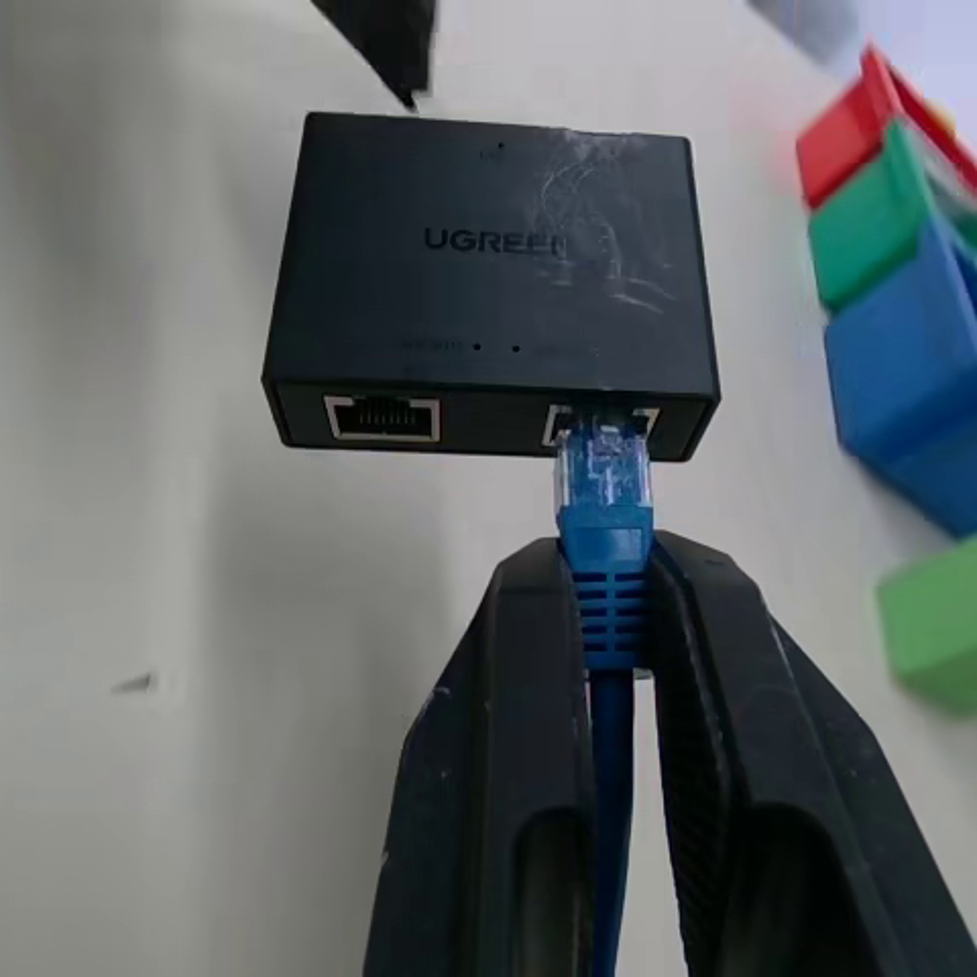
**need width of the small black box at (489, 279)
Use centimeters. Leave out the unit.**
5.8

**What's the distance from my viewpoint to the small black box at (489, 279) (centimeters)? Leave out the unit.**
10.7

